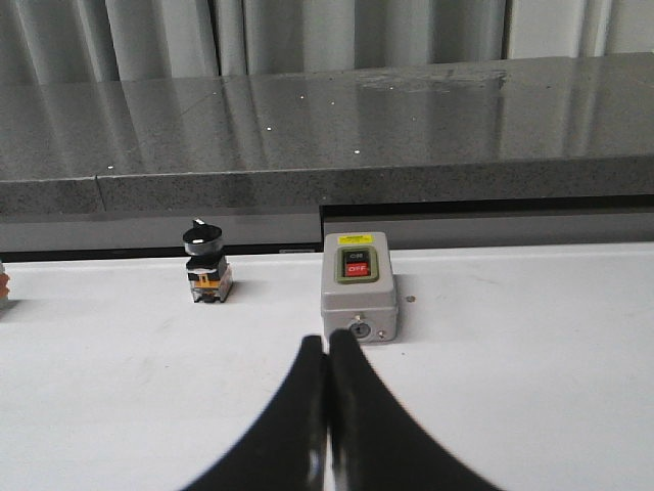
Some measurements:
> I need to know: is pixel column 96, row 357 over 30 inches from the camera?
No
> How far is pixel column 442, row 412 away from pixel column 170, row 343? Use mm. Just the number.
220
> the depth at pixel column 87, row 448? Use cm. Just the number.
31.5
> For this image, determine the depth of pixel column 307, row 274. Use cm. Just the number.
48.7
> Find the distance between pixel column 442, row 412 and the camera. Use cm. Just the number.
31.5
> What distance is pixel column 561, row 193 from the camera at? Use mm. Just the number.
458
